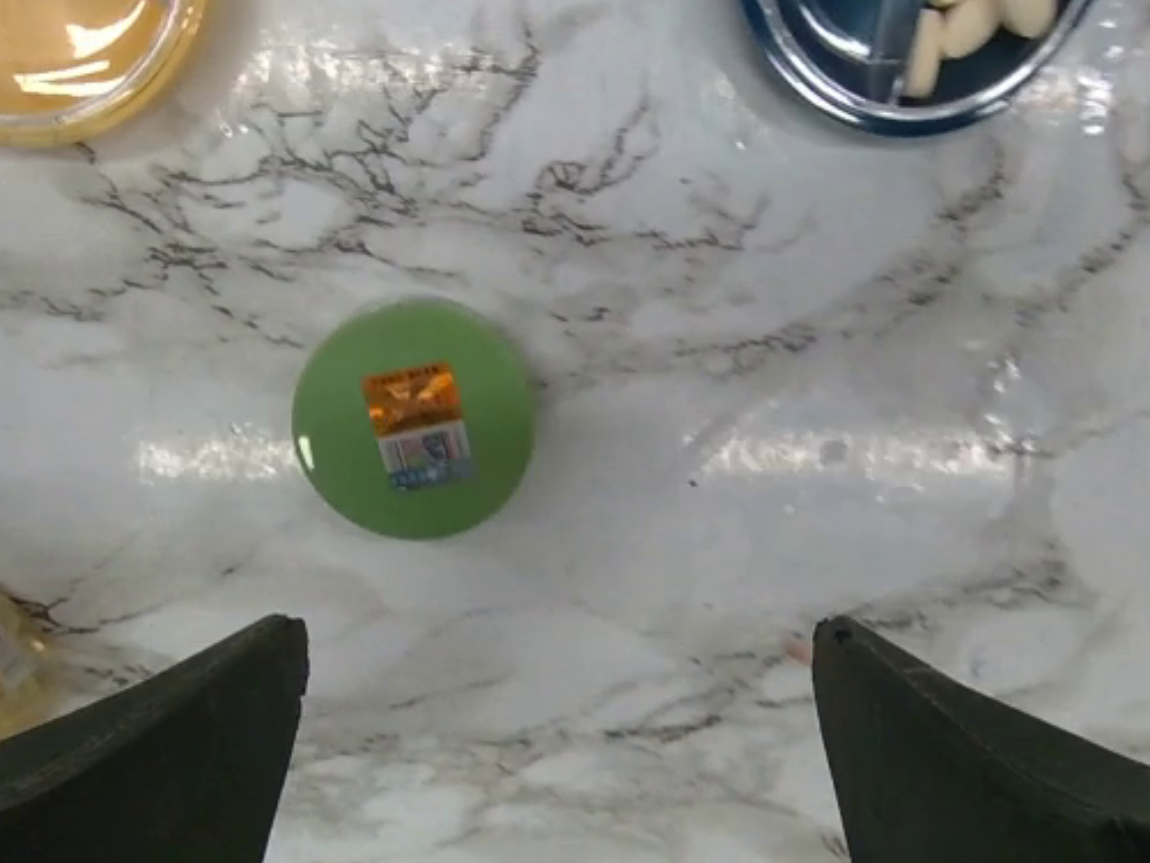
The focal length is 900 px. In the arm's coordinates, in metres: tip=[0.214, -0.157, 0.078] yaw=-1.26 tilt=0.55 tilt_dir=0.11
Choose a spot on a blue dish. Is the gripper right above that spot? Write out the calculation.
Blue dish: at (832, 21)
Where the gripper would land: (535, 511)
Gap right in the image ≈ 0.059 m
Gap up in the image ≈ 0.102 m
Image right, in the arm's axes = (cos(yaw), sin(yaw)) = (cos(-1.26), sin(-1.26)) = (0.306, -0.952)
Image up, in the arm's axes = (-sin(yaw), cos(yaw)) = (0.952, 0.306)
Move = gap right · image right + gap up · image up = 0.059 · (0.306, -0.952) + 0.102 · (0.952, 0.306) = (0.115, -0.025) m
New position = tip + move = (0.214, -0.157) + (0.115, -0.025) = (0.329, -0.182) m
Distance to move = √(0.115² + (-0.025)²) = 0.118 m
Lined up (within 0.02 m)? 0.118 ≥ 0.02, so no
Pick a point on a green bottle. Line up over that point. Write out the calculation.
Green bottle: at (414, 400)
Where the gripper would land: (535, 511)
Gap right in the image ≈ -0.025 m
Gap up in the image ≈ 0.031 m
Image right, in the arm's axes = (cos(yaw), sin(yaw)) = (cos(-1.26), sin(-1.26)) = (0.306, -0.952)
Image up, in the arm's axes = (-sin(yaw), cos(yaw)) = (0.952, 0.306)
Move = gap right · image right + gap up · image up = -0.025 · (0.306, -0.952) + 0.031 · (0.952, 0.306) = (0.022, 0.033) m
New position = tip + move = (0.214, -0.157) + (0.022, 0.033) = (0.236, -0.124) m
Distance to move = √(0.022² + 0.033²) = 0.040 m
Lined up before the move (within 0.02 m)? 0.040 ≥ 0.02, so no
